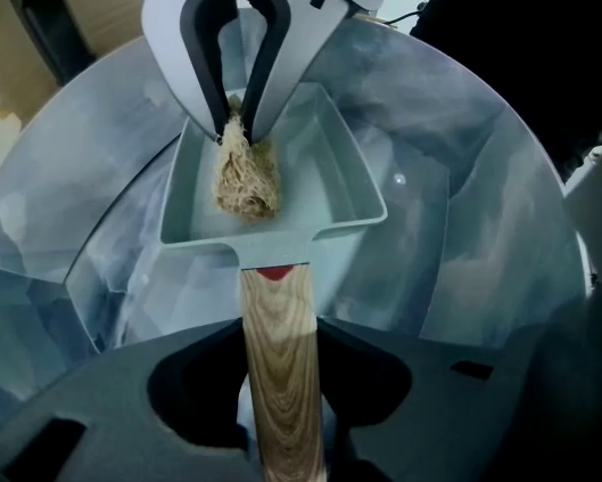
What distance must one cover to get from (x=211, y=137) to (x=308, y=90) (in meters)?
0.169

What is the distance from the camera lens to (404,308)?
12.9cm

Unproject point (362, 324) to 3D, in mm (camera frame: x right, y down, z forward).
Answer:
(48, 63, 123)

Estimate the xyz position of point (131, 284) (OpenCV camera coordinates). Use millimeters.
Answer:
(-154, 42, 112)

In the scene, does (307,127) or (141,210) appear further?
(307,127)

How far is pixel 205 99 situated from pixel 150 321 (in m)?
0.168

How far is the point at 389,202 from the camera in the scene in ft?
0.531

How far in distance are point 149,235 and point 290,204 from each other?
0.463 feet

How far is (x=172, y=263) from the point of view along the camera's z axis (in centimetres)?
12.3

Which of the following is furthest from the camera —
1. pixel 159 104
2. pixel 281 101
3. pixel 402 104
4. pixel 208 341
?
pixel 402 104

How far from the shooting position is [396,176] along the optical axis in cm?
17.5

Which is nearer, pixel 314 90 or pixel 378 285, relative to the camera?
pixel 378 285

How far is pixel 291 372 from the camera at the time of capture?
0.071m

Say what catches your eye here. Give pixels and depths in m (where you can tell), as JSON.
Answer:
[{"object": "pale square pan", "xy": [347, 190], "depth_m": 0.158}, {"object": "grey marbled bench", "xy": [461, 174]}]

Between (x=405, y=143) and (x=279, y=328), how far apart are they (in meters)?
0.261

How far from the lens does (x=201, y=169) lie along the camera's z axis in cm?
15.5

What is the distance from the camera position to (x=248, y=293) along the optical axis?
0.093 meters

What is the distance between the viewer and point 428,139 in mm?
179
